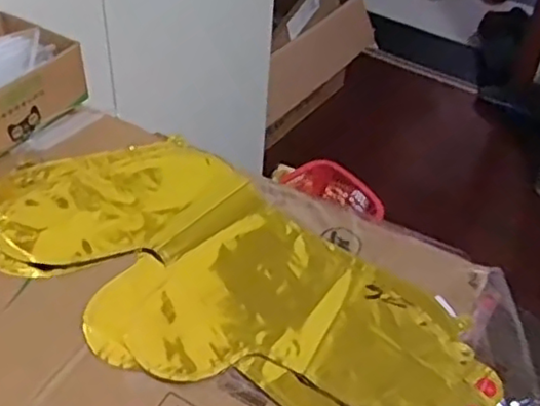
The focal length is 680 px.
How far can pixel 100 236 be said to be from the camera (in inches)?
23.46

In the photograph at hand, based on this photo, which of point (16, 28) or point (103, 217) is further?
point (16, 28)

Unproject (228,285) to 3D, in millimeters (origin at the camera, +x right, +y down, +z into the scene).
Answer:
(-35, 69, 568)

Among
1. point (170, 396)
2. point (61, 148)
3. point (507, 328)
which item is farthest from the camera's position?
point (61, 148)

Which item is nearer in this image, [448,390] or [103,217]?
[448,390]

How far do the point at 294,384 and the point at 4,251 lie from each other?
0.906 feet

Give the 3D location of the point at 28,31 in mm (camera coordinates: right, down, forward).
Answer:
(-261, -185, 719)

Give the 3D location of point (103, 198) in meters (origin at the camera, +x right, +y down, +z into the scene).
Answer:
(-0.156, -0.004, 0.627)

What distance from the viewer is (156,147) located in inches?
27.41

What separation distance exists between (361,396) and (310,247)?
5.85 inches

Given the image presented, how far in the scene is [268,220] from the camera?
615 millimetres

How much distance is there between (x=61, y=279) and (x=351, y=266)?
247mm

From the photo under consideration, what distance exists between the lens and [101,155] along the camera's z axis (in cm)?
67.9

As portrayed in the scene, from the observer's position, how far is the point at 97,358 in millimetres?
510

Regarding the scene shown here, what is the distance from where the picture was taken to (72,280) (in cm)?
56.1

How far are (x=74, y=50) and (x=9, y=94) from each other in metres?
0.09

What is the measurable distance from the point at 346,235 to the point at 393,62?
1.75 m

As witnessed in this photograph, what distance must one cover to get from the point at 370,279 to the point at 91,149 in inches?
12.95

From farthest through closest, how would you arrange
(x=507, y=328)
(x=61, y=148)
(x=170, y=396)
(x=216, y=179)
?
(x=61, y=148) → (x=216, y=179) → (x=507, y=328) → (x=170, y=396)

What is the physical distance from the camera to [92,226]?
60.3 cm

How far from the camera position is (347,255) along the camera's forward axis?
600mm

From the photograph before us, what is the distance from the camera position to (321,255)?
599 mm

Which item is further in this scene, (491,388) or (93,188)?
(93,188)
